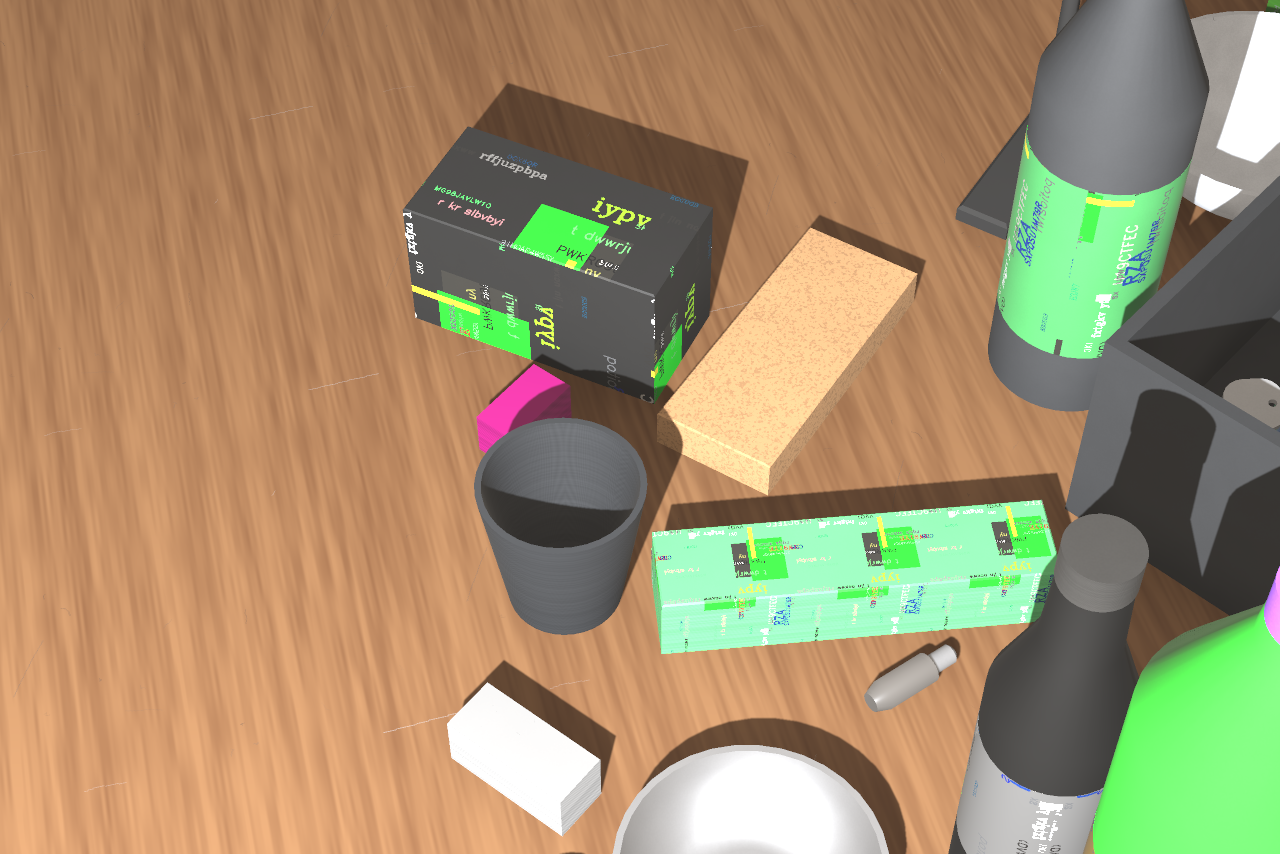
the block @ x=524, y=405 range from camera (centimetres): 106.3
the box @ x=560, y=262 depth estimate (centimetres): 104.9
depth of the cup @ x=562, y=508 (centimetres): 102.1
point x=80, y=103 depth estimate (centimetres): 124.1
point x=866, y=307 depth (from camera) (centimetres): 110.7
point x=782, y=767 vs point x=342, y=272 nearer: point x=782, y=767
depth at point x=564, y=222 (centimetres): 106.6
